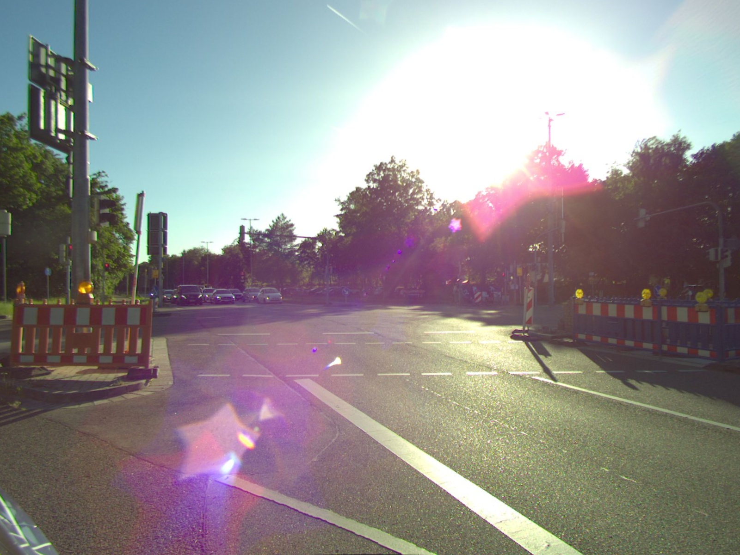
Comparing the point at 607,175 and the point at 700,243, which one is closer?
the point at 700,243

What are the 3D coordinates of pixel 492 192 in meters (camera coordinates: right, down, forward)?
(15.70, -10.63, 59.21)

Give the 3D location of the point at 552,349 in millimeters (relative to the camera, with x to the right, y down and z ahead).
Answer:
(4079, 1567, 10300)

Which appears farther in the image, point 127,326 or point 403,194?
point 403,194

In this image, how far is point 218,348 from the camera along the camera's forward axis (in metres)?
10.6

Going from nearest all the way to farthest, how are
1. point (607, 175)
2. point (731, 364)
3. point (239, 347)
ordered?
point (731, 364) < point (239, 347) < point (607, 175)

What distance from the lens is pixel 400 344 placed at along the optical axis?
37.3ft

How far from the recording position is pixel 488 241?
169 feet

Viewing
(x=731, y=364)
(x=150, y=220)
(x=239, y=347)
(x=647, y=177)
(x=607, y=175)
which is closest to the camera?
(x=731, y=364)

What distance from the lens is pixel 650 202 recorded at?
48706mm

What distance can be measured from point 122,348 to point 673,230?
160 ft

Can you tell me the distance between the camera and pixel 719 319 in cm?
771

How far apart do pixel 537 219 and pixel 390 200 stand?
18.9 meters

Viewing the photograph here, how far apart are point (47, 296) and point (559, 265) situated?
49.8 metres

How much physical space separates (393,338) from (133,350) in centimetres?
630

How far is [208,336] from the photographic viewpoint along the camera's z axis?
43.7ft

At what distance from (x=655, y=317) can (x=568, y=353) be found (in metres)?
1.74

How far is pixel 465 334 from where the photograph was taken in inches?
520

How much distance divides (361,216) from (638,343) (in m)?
49.5

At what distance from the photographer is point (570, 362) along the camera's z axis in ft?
28.2

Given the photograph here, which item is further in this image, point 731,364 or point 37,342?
point 37,342

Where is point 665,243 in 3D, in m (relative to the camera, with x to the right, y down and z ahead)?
(29.08, -3.18, 45.33)

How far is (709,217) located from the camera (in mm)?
46091
